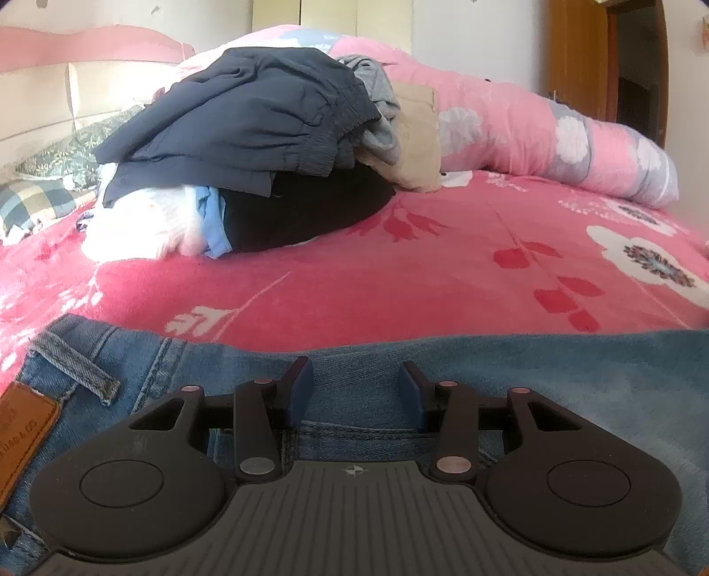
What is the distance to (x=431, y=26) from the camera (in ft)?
5.967

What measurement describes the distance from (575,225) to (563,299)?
0.895ft

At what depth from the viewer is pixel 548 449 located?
6.2 cm

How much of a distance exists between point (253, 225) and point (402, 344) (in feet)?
0.635

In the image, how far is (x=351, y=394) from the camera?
0.466ft

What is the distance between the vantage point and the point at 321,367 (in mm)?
153

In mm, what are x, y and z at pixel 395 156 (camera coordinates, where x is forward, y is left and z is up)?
(435, -55, 190)

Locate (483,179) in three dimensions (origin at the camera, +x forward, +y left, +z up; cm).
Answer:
(62.6, -26.4, 23.3)

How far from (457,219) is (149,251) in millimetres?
376

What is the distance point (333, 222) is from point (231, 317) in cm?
19.0

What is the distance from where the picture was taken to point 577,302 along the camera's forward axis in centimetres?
25.8

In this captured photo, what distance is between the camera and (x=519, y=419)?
7.8 cm

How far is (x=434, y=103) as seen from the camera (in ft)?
1.867

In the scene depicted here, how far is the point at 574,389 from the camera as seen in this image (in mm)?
143

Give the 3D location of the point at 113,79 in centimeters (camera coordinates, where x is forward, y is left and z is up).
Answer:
(70.1, 80.3, 70.4)

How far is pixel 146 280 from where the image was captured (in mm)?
255

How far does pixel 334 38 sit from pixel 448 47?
1885 mm

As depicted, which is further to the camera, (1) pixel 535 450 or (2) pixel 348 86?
(2) pixel 348 86

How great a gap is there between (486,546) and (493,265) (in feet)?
1.002

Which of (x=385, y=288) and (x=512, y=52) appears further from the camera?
(x=512, y=52)

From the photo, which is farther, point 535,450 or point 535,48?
point 535,48

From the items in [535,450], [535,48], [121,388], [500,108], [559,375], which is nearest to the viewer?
[535,450]

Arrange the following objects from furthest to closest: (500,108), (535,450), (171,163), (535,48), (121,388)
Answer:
(535,48) → (500,108) → (171,163) → (121,388) → (535,450)
